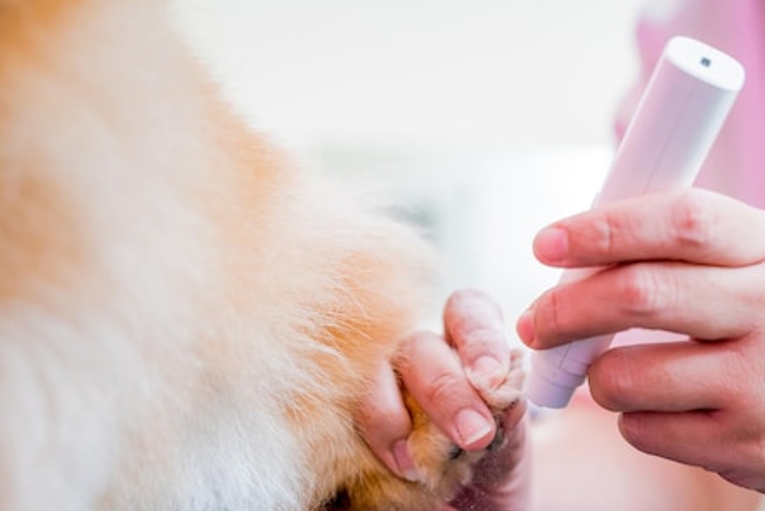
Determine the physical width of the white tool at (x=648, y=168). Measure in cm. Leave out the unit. 2.8
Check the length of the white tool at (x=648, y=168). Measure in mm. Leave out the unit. 140
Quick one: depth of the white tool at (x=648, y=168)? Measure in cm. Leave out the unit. 60.0
